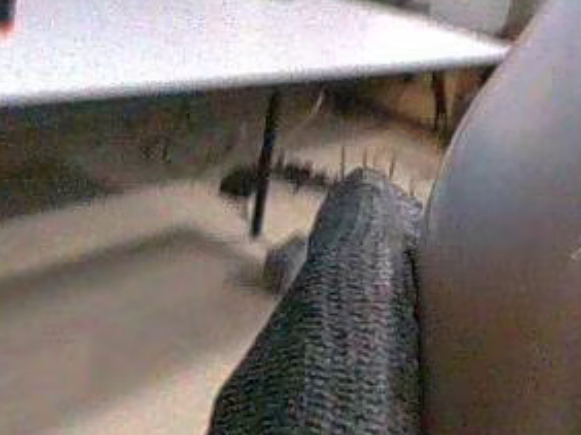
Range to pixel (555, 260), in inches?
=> 2.6
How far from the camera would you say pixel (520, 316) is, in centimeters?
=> 6.8
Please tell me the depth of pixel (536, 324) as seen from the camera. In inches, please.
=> 2.6
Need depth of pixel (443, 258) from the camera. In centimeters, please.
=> 7.4
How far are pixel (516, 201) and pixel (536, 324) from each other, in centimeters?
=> 1.0
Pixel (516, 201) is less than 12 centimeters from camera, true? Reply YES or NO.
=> YES
